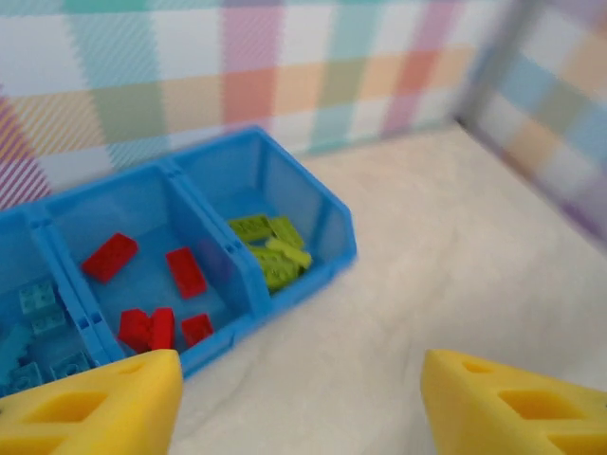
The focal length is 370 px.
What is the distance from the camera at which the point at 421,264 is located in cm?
57.2

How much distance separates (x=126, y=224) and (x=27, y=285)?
0.449 ft

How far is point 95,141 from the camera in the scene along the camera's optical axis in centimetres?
52.0

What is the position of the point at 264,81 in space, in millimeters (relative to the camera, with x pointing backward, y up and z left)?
(-582, 230, 53)

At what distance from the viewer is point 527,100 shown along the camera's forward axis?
77.7cm

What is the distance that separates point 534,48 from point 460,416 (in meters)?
0.89

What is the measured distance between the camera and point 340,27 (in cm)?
57.9

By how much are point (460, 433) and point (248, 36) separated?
0.55 m

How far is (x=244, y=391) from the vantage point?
16.46 inches

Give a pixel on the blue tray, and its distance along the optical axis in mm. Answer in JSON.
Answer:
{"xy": [332, 232], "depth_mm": 505}

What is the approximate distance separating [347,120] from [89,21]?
18.16 inches

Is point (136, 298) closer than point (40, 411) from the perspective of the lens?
No

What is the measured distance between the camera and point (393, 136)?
32.55 inches

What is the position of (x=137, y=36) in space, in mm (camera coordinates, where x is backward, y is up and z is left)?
(-451, 235, 197)

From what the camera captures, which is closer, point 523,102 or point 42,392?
point 42,392

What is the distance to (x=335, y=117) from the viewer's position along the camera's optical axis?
71.2 cm

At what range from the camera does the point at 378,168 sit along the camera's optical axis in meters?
0.71

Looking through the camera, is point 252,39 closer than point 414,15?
Yes
